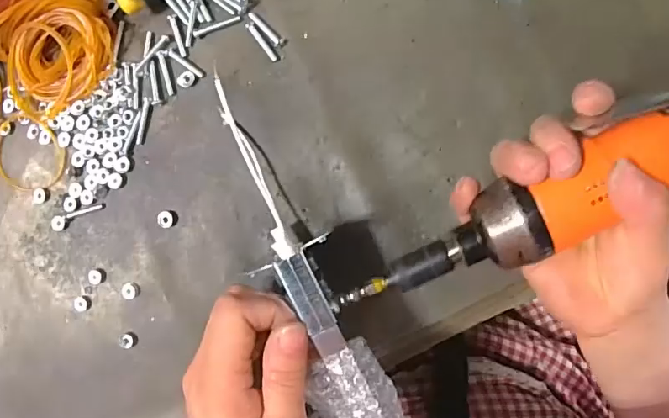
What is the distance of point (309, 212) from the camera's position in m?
0.279

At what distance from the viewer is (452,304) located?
279mm

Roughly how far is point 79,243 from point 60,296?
0.118 feet

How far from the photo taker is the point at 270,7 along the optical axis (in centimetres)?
27.7

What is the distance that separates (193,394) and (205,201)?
0.107 meters

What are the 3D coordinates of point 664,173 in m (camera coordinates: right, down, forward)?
(0.137, -0.016, 0.183)

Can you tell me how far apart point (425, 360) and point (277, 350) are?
161 mm

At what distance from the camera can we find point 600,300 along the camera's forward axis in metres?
0.219

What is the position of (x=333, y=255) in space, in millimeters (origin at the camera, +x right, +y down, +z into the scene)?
(-1, 29, 327)

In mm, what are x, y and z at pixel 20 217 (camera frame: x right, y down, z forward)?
(-199, 4, 283)

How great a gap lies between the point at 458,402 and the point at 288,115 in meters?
0.209

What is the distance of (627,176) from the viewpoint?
0.172 m

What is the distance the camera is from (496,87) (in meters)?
0.275

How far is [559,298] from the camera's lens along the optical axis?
0.227 metres

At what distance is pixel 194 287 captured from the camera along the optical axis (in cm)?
27.8

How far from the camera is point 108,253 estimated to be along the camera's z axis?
281 millimetres

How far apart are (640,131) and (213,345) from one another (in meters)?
0.204
